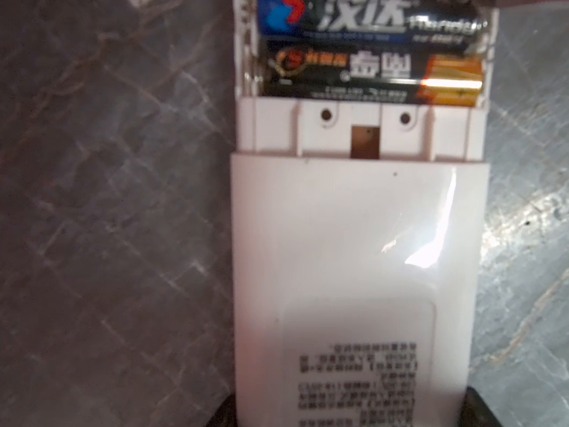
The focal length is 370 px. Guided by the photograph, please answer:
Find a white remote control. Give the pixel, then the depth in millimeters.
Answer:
(355, 239), 71 millimeters

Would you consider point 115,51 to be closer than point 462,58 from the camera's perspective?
No

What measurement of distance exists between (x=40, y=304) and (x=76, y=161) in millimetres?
34

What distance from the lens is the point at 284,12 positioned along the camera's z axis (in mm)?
69

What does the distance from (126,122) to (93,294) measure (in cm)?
4.0

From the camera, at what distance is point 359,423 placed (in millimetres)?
78

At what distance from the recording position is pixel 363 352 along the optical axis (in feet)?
0.248

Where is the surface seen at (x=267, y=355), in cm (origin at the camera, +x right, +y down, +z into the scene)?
(-0.3, 2.7, 7.8)

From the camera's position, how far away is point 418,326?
7.4 centimetres

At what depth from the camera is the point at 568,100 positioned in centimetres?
7.7

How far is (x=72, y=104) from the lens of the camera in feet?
0.298

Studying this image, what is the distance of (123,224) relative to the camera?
0.312 feet

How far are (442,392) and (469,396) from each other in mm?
11

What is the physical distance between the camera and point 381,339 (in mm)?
75

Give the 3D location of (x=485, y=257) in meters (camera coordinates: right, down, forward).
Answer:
(0.052, 0.011, 0.087)
